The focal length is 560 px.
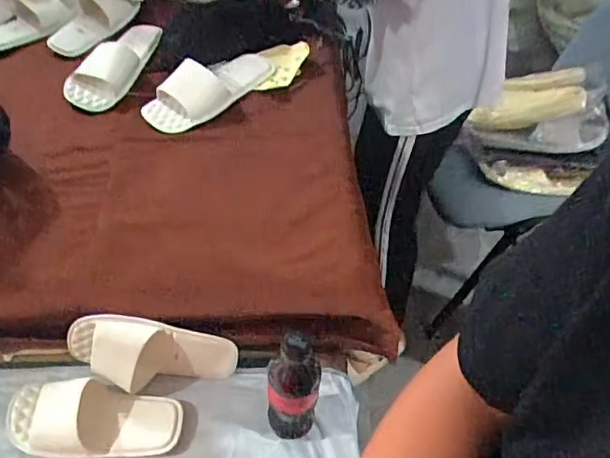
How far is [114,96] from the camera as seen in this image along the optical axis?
39.27 inches

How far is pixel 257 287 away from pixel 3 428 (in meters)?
0.398

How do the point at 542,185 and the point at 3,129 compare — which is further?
the point at 542,185

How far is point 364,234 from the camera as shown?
880 millimetres

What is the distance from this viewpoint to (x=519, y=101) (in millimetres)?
1306

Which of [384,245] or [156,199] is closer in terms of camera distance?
[156,199]

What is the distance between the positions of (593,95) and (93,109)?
3.565 ft

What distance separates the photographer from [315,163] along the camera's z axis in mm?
889

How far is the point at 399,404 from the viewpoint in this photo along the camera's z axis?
1.394ft

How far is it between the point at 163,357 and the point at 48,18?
0.771 meters

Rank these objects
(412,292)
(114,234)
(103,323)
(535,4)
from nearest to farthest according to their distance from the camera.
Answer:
1. (103,323)
2. (114,234)
3. (412,292)
4. (535,4)

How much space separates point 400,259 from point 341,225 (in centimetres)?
79.4

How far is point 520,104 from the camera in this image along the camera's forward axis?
4.286 ft

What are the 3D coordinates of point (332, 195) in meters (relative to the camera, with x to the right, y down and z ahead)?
(0.044, -0.053, 0.882)

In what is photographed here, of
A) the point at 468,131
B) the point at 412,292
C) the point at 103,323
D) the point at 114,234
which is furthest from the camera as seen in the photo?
the point at 412,292

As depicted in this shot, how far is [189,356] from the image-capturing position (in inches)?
30.20

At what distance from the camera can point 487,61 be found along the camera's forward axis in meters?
1.223

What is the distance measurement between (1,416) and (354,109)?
1003mm

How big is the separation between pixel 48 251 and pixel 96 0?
57.6cm

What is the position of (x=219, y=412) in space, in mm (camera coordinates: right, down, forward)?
(-119, 256, 774)

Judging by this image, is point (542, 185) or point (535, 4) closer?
point (542, 185)

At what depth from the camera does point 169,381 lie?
2.583ft

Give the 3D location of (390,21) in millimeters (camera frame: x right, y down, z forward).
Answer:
(147, -361, 977)
